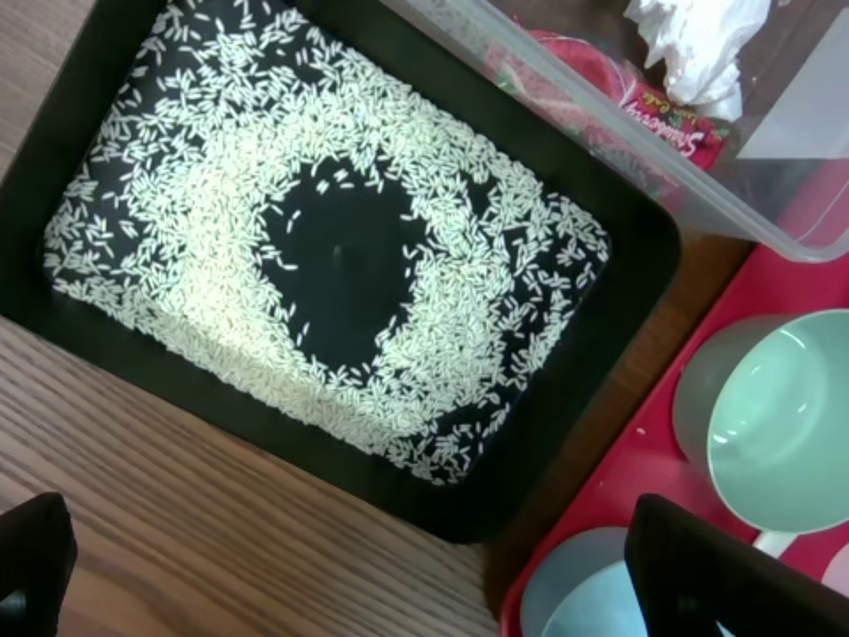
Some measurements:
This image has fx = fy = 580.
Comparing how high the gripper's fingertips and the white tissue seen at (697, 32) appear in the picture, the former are lower.
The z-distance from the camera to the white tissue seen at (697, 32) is 0.249 m.
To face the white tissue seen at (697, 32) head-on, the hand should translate 0.150 m to the right and 0.076 m up.
